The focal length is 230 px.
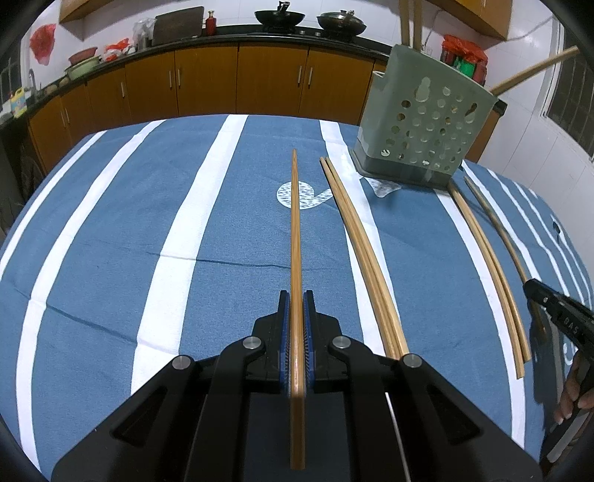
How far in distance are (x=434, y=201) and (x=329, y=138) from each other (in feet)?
0.497

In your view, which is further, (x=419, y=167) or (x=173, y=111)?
(x=173, y=111)

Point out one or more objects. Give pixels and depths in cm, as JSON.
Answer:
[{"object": "green perforated utensil holder", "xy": [423, 122], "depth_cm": 17.6}, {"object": "long wooden chopstick", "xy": [295, 229], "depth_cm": 16.5}]

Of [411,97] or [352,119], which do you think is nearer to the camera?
[411,97]

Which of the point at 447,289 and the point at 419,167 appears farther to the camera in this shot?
the point at 419,167

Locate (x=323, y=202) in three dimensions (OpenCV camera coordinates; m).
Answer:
(0.023, -0.032, 0.193)

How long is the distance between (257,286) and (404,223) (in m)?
0.140

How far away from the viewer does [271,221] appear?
17.2 cm

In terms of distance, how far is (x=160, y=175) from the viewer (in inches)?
7.53

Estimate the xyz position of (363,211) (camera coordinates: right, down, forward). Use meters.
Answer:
(0.059, -0.025, 0.192)

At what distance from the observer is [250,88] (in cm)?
108.6

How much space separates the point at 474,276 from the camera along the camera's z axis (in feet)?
0.531

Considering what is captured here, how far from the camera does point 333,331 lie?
0.274ft

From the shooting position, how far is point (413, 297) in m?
0.143

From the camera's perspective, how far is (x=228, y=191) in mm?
187

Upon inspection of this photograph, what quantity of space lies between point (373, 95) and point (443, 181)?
140 millimetres

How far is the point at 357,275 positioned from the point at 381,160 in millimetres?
134

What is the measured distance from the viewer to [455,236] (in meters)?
0.192
